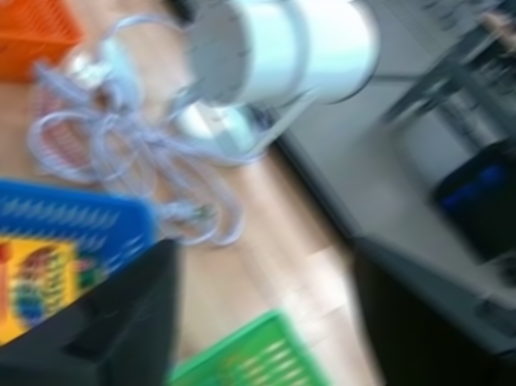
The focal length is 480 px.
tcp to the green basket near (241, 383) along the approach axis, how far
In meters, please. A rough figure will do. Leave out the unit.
0.17
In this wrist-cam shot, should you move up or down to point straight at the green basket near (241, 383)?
down
